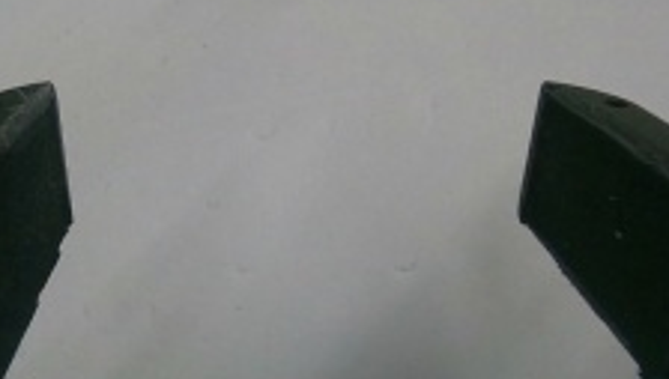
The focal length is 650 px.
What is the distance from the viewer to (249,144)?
0.563ft

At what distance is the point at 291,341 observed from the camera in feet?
0.45

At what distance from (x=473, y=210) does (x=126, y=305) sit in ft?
0.27

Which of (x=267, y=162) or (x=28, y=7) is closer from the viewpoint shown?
(x=267, y=162)

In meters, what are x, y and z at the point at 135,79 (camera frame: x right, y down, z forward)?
(-0.062, -0.035, 0.196)

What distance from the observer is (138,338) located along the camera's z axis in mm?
143

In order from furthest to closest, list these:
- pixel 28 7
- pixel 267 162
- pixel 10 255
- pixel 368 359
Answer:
pixel 28 7, pixel 267 162, pixel 368 359, pixel 10 255

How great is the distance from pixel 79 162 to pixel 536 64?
0.415ft

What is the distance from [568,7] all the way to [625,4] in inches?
0.54

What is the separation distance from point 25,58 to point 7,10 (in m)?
0.04

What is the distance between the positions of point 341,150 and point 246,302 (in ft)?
0.15

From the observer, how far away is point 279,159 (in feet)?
0.55

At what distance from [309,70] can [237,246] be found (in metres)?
0.06

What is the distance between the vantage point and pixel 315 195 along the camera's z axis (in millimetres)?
158

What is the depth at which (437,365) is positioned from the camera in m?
0.13

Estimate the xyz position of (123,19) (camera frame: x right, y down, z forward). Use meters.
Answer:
(-0.073, -0.059, 0.216)

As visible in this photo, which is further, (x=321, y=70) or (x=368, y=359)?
(x=321, y=70)

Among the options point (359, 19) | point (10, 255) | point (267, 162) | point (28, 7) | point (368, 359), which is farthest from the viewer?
point (28, 7)

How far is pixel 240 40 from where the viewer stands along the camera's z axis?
19.8cm

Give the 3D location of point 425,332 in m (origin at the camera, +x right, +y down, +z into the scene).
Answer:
(0.018, 0.029, 0.134)

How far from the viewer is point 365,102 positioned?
173 mm

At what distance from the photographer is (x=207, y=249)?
0.505ft

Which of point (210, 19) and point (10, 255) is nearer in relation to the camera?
point (10, 255)
